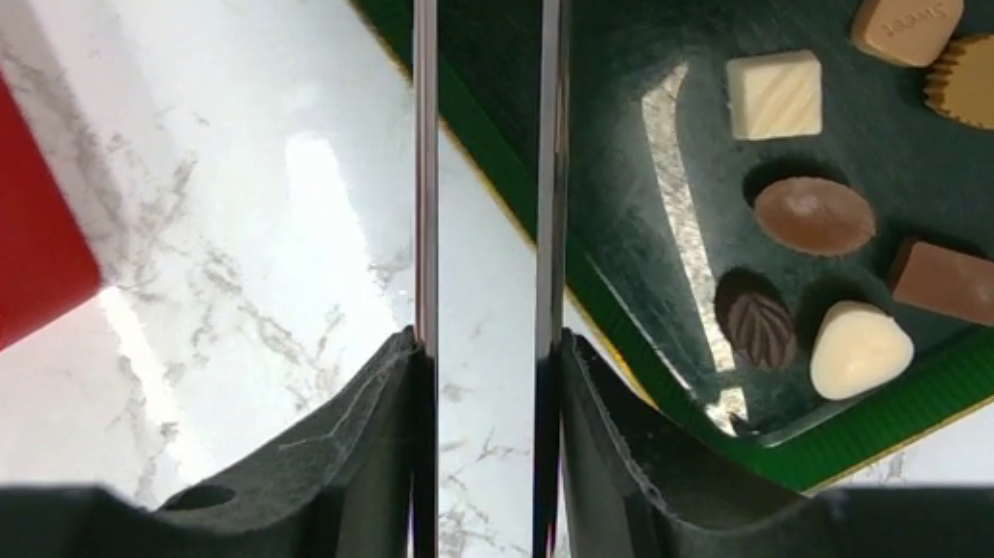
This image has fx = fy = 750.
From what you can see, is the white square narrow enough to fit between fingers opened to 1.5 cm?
No
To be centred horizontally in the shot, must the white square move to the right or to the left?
left
